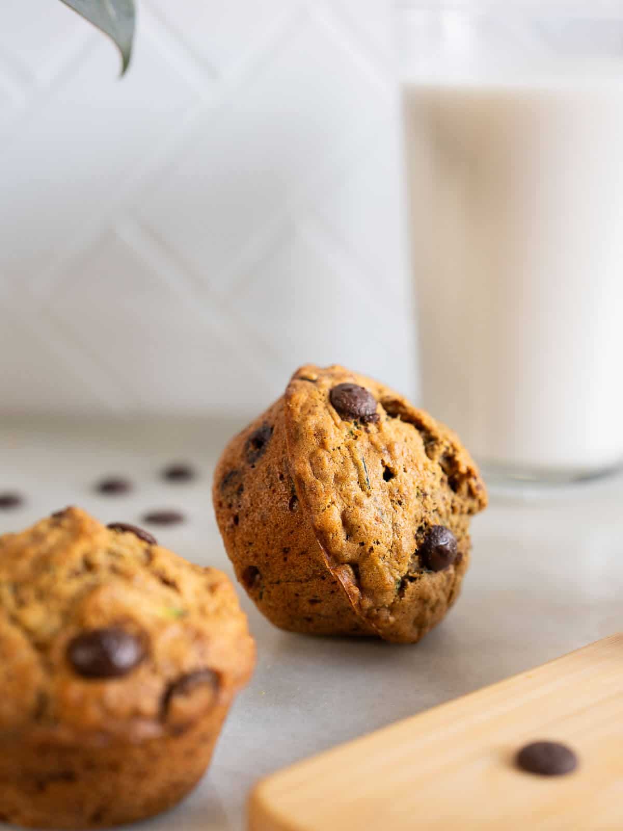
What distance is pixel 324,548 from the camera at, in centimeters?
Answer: 37.9 centimeters
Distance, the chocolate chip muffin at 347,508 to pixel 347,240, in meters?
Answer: 0.203 meters
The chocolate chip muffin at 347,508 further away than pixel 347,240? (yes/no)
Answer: No
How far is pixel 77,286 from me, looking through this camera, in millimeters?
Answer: 573 millimeters
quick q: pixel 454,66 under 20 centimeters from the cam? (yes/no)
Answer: No
